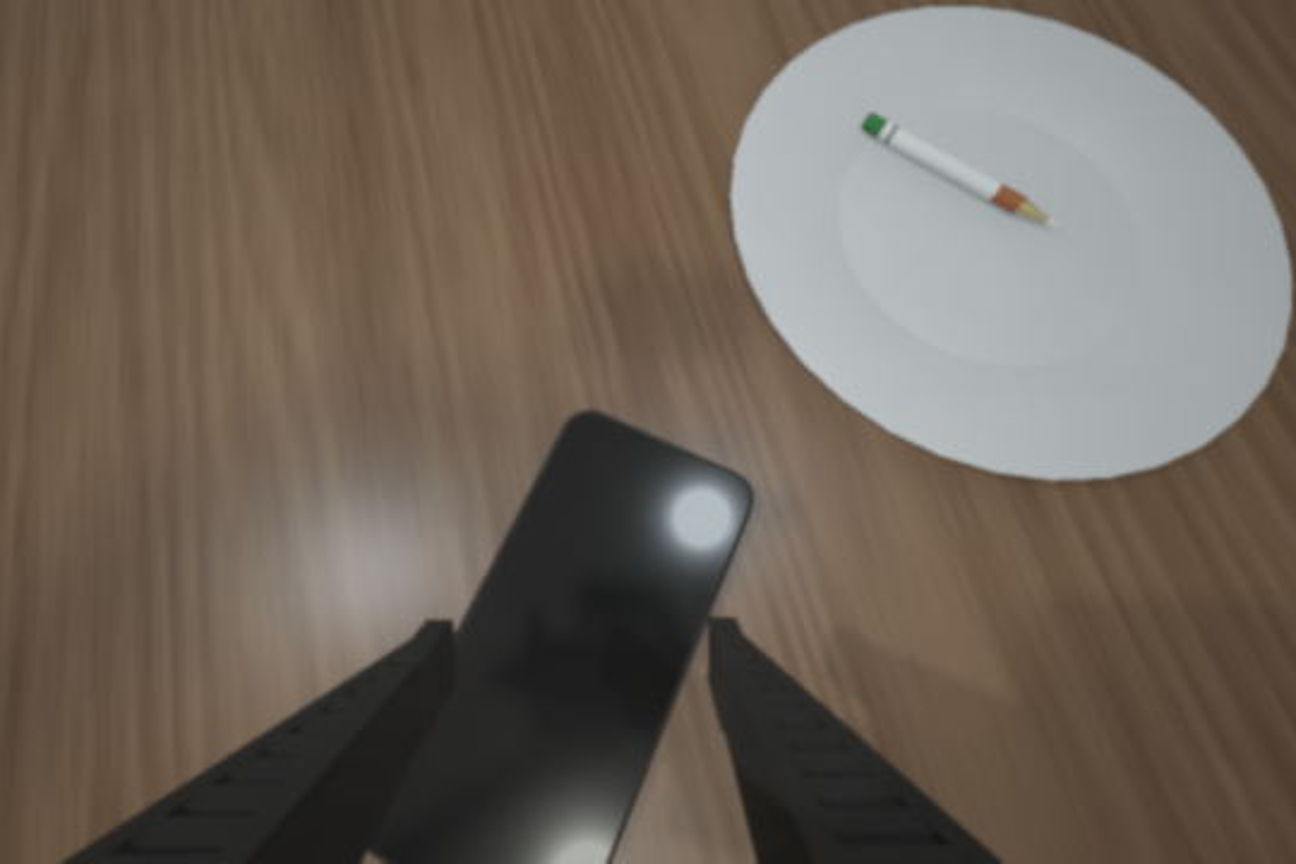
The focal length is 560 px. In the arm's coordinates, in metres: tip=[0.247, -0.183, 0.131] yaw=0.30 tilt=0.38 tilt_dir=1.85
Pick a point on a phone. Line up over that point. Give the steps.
Phone: pixel (572, 654)
Where the gripper would land: (595, 633)
Error right in the image ~ -0.007 m
Error up in the image ~ -0.006 m
Image right, in the arm's axes = (cos(yaw), sin(yaw)) = (cos(0.30), sin(0.30)) = (0.955, 0.296)
Image up, in the arm's axes = (-sin(yaw), cos(yaw)) = (-0.296, 0.955)
Move = error right * image right + error up * image up = -0.007 * (0.955, 0.296) + (-0.006) * (-0.296, 0.955) = (-0.005, -0.008) m
New position = tip + move = (0.247, -0.183) + (-0.005, -0.008) = (0.242, -0.191) m
Length of the move = sqrt((-0.005)**2 + (-0.008)**2) = 0.009 m
Lined up already (within 0.02 m)? 0.009 < 0.02, so yes
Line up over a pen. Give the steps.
Pen: pixel (951, 169)
Where the gripper would land: (595, 633)
Error right in the image ~ 0.148 m
Error up in the image ~ 0.183 m
Image right, in the arm's axes = (cos(yaw), sin(yaw)) = (cos(0.30), sin(0.30)) = (0.955, 0.296)
Image up, in the arm's axes = (-sin(yaw), cos(yaw)) = (-0.296, 0.955)
Move = error right * image right + error up * image up = 0.148 * (0.955, 0.296) + 0.183 * (-0.296, 0.955) = (0.087, 0.219) m
New position = tip + move = (0.247, -0.183) + (0.087, 0.219) = (0.334, 0.036) m
Length of the move = sqrt(0.087**2 + 0.219**2) = 0.236 m
Lined up already (within 0.02 m)? 0.236 >= 0.02, so no
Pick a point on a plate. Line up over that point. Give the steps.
Plate: pixel (992, 286)
Where the gripper would land: (595, 633)
Error right in the image ~ 0.161 m
Error up in the image ~ 0.131 m
Image right, in the arm's axes = (cos(yaw), sin(yaw)) = (cos(0.30), sin(0.30)) = (0.955, 0.296)
Image up, in the arm's axes = (-sin(yaw), cos(yaw)) = (-0.296, 0.955)
Move = error right * image right + error up * image up = 0.161 * (0.955, 0.296) + 0.131 * (-0.296, 0.955) = (0.115, 0.173) m
New position = tip + move = (0.247, -0.183) + (0.115, 0.173) = (0.362, -0.010) m
Length of the move = sqrt(0.115**2 + 0.173**2) = 0.208 m
Lined up already (within 0.02 m)? 0.208 >= 0.02, so no
